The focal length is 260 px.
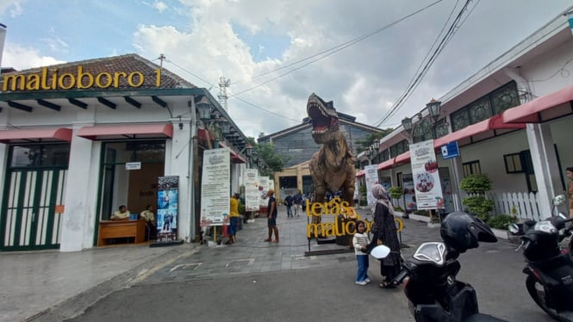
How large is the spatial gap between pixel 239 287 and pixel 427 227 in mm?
7650

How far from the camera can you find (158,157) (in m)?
8.90

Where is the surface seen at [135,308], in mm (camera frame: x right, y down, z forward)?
(-2079, 2037, 3545)

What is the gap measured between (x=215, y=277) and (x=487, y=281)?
14.1 ft

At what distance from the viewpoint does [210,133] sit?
976cm

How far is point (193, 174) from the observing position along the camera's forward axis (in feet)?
27.1

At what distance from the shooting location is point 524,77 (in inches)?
254

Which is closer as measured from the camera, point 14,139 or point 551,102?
point 551,102

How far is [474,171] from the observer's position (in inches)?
408

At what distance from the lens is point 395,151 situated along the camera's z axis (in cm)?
1595

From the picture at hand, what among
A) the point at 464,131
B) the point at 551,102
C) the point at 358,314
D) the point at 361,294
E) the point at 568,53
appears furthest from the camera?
the point at 464,131

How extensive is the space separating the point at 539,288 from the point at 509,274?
1.27 meters

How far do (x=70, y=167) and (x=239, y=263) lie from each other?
6757 mm

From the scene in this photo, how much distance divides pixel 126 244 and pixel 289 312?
741 cm

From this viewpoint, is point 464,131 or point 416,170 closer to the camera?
point 464,131

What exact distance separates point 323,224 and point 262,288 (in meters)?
2.52

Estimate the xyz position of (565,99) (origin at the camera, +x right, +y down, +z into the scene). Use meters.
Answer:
(4.67, -1.03, 4.30)

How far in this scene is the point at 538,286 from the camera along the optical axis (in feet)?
9.59

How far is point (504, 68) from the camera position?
649 centimetres

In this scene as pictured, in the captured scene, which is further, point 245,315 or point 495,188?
point 495,188

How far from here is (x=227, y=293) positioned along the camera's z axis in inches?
153

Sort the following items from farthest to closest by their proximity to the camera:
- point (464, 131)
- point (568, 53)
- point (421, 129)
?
point (421, 129), point (464, 131), point (568, 53)

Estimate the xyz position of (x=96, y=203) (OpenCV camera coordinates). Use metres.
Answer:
(-6.11, 1.37, 8.25)
